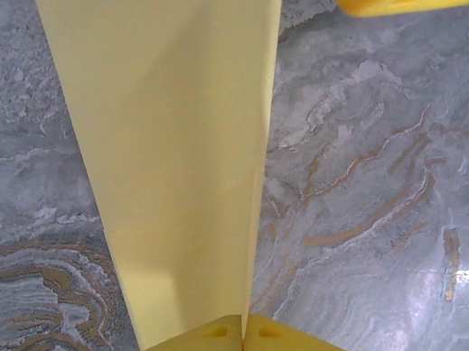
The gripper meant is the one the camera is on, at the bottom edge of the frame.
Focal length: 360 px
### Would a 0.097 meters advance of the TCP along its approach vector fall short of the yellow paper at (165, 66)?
no

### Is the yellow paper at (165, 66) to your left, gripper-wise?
yes

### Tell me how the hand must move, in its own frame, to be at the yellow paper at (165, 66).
0.026 meters to the left, 0.062 meters up and 0.058 meters forward

